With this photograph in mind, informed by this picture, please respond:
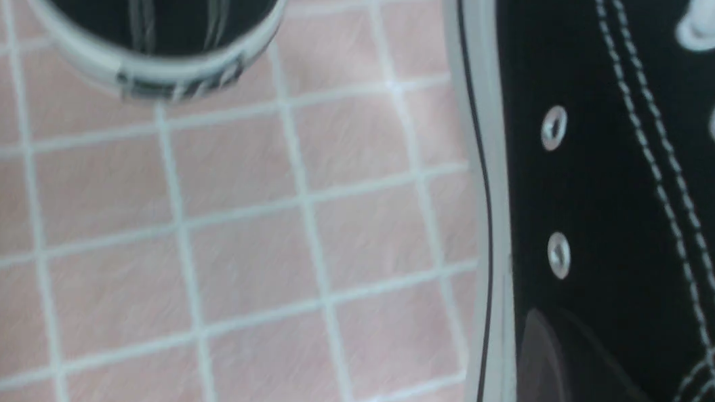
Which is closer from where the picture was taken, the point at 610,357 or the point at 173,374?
the point at 610,357

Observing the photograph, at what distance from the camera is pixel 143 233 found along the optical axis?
0.23 m

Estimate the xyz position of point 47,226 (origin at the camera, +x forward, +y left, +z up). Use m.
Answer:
(0.217, 0.111, -0.009)

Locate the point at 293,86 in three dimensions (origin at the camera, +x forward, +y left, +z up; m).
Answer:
(0.251, 0.026, 0.047)

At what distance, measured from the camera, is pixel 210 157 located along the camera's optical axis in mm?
237

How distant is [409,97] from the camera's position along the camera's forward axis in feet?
0.86

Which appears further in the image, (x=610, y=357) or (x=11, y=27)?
(x=11, y=27)

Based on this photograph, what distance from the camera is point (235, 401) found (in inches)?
8.59

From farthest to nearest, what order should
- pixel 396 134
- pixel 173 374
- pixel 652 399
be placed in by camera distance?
pixel 396 134
pixel 173 374
pixel 652 399

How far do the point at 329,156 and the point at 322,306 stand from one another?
0.06 metres

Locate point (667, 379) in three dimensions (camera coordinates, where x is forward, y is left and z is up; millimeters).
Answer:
(94, -47, -27)

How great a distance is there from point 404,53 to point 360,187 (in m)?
0.06

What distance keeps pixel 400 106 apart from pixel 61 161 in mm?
135

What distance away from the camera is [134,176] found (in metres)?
0.23

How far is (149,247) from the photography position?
0.734 ft

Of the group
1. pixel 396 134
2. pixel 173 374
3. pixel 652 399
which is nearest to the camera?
pixel 652 399

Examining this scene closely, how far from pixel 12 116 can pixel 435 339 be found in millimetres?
181

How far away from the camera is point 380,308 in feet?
0.78

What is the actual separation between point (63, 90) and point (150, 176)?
47 mm

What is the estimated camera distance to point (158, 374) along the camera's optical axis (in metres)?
0.21

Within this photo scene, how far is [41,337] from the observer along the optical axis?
8.21 inches

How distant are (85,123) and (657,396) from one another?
0.21 metres
